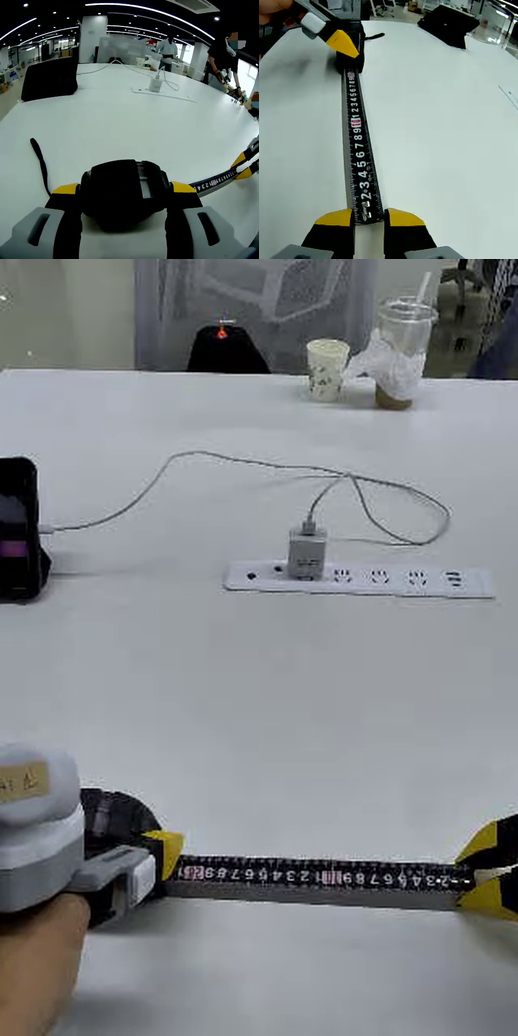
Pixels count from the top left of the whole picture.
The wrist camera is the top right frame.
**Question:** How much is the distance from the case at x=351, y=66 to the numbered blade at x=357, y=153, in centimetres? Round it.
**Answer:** 16 centimetres.

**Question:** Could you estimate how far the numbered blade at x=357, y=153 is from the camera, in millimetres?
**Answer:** 146 millimetres.

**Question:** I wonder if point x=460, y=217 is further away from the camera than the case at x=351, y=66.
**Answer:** No.

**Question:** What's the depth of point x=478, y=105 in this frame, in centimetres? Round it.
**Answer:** 25 centimetres.

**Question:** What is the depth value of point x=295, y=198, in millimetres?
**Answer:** 121 millimetres.

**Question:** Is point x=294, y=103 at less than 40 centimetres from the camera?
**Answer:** Yes.

